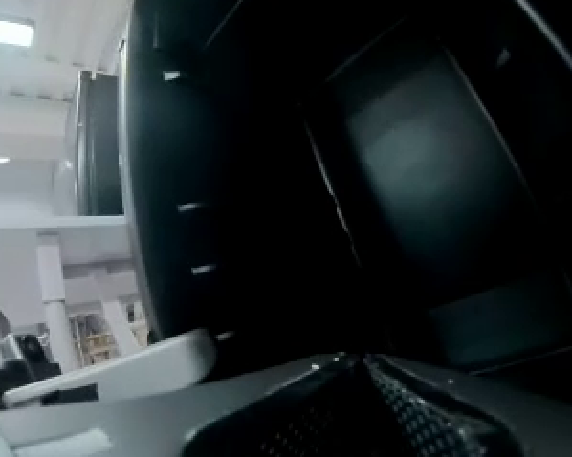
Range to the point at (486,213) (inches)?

The point at (486,213) sits about 11.9 inches away.

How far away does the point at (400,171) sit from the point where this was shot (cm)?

The point at (400,171) sits about 39.3 centimeters away.

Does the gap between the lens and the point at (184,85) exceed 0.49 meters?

no

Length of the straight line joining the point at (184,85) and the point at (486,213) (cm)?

About 44.3 centimeters, straight-line.

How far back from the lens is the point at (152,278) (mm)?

I'd say 273 millimeters.

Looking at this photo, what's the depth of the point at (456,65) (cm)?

It's roughly 31.0 centimeters from the lens.

